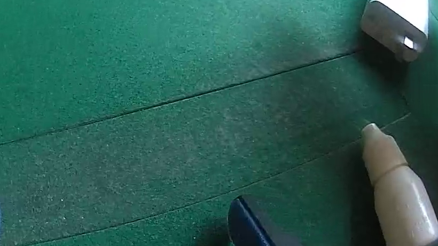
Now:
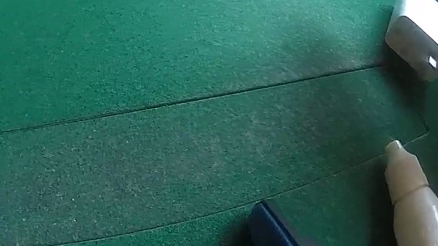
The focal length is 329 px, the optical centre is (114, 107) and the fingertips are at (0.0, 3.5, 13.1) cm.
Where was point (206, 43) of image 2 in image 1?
[180, 49]
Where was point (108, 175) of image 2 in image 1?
[92, 176]
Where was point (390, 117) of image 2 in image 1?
[367, 101]
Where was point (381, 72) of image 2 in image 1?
[357, 58]
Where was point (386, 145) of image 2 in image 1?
[362, 129]
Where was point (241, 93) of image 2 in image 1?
[213, 92]
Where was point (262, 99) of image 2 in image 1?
[234, 96]
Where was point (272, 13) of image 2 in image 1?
[243, 13]
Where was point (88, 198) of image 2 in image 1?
[75, 198]
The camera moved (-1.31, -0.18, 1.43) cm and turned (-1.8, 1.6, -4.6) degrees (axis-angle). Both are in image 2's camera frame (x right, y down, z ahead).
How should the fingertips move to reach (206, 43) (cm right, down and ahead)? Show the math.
Same point in image 1: (180, 49)
Lens distortion: too large to triangulate
Depth by eye ≈ 15.3 cm
Right of the camera ≈ 4.5 cm
Down from the camera ≈ -3.1 cm
From the fingertips = (right, down, depth) − fingertips = (4.5, -3.1, 15.3) − (0.0, 3.5, 13.1) = (4.5, -6.6, 2.2) cm
If I closed now, would that point be between the fingertips? no
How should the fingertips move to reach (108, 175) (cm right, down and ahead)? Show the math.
Same point in image 1: (92, 176)
Lens distortion: small
Without the rotation = (92, 176) rotated by (1.8, -1.6, 4.6) degrees = (78, 163)
Shift in x = 78 − 108 = -30 px
Pixels from centre = 78 − 114 = -36 px
Depth = (focal length × move right − pixels from centre × move ahead) ÷ shift = (329 × (-1.31) − (-36) × 1.43) ÷ (-30) = (-430.99 − (-51.48)) ÷ (-30) = -379.51 ÷ (-30) = 12.7 cm
Right of the camera = (x − centre x) × depth ÷ focal length = (108 − 114) × 12.7 ÷ 329 = -0.2 cm
Down from the camera = (y − centre y) × depth ÷ focal length = (175 − 107) × 12.7 ÷ 329 = 2.6 cm
From the fingertips = (right, down, depth) − fingertips = (-0.2, 2.6, 12.7) − (0.0, 3.5, 13.1) = (-0.2, -0.9, -0.4) cm
If I closed now, would that point be between the fingertips? yes
